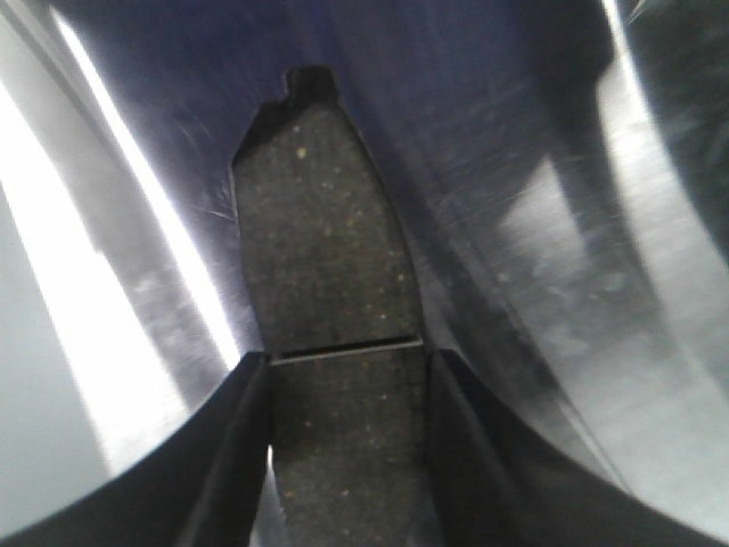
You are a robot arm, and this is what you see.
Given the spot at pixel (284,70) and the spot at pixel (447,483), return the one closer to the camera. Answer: The spot at pixel (447,483).
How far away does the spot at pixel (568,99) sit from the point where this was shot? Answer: 27.7 cm.
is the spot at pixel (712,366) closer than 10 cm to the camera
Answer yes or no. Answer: No.
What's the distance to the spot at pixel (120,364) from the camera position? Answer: 25.5 cm.
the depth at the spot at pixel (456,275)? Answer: 25.9 cm.
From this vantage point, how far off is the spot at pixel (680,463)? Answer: 23.9 cm.
